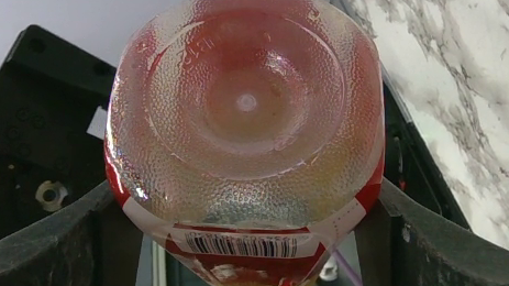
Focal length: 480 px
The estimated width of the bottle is 7.0cm.
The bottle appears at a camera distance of 10.8cm.
